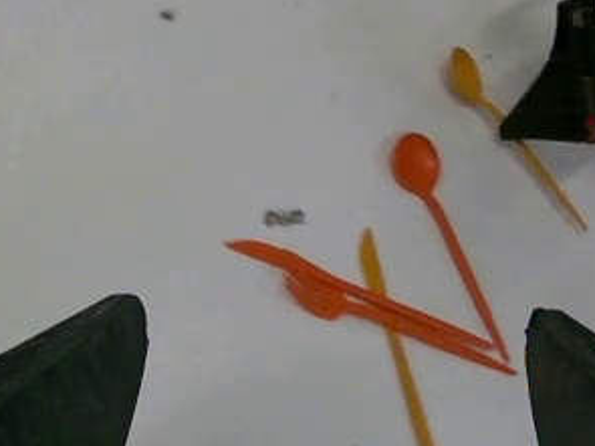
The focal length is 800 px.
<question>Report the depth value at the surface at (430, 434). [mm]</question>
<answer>Roughly 483 mm.</answer>
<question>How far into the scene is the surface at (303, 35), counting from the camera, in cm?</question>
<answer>Roughly 60 cm.</answer>
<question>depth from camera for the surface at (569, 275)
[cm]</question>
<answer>Roughly 59 cm.</answer>
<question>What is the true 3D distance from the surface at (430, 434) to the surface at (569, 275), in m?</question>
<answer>Roughly 0.19 m.</answer>
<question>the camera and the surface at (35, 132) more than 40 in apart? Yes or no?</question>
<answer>No.</answer>
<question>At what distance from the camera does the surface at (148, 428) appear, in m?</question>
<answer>Roughly 0.43 m.</answer>
